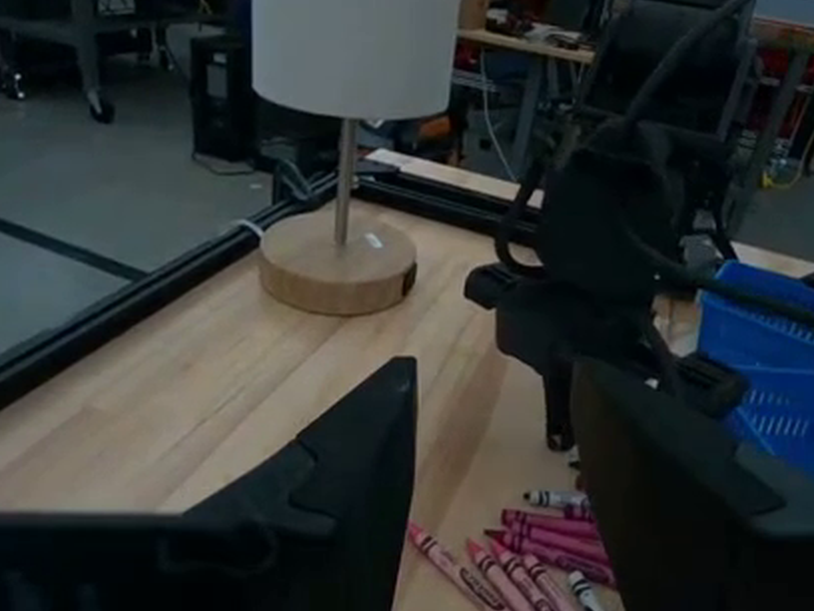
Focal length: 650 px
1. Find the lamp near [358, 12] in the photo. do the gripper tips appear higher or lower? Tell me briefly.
In the photo, the gripper tips appear lower than the lamp near [358, 12].
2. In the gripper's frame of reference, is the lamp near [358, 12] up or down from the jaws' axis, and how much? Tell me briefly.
Shift 7.4 centimeters up to line up.
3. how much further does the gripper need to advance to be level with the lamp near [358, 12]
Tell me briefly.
Looks like 37.1 centimeters.
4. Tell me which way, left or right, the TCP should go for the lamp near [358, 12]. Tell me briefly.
Left, as far as I can tell.
